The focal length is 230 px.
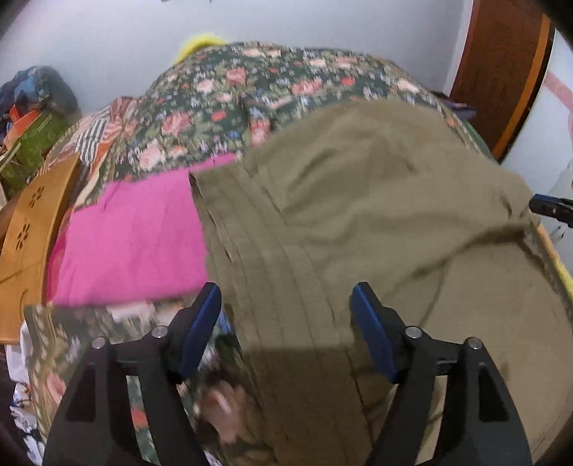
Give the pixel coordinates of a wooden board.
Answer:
(29, 226)

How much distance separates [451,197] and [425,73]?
7.005 feet

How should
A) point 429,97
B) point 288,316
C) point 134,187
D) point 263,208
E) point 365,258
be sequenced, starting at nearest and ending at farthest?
1. point 288,316
2. point 365,258
3. point 263,208
4. point 134,187
5. point 429,97

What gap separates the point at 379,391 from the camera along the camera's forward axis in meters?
0.089

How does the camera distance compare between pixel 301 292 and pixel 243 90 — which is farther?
pixel 243 90

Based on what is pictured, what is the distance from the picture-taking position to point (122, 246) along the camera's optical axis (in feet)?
0.611

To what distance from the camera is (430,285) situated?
0.420 feet

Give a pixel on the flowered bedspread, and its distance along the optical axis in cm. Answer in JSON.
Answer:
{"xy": [249, 84], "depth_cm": 37.2}

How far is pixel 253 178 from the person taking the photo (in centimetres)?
19.0

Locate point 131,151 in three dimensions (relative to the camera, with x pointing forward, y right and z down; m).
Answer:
(0.327, -0.282, -0.147)

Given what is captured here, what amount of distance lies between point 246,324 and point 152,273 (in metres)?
0.115

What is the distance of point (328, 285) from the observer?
12.7cm

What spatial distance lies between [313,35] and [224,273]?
5.049ft

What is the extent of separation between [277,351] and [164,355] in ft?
0.194

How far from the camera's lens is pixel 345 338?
4.20 inches

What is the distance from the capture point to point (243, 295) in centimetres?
12.5

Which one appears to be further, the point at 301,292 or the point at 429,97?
the point at 429,97

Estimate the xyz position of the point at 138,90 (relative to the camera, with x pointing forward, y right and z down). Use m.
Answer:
(0.956, -0.893, -0.847)

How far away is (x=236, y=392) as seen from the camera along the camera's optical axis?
0.127 meters
